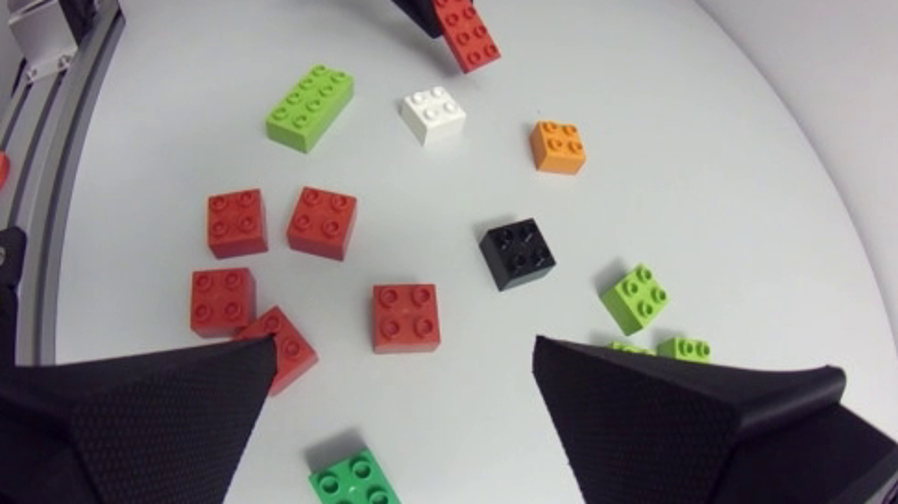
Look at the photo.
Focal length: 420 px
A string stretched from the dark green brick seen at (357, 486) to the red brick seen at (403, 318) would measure 3.3 in.
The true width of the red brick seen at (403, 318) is 1.2 in.
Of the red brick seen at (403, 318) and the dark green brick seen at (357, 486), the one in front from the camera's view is the dark green brick.
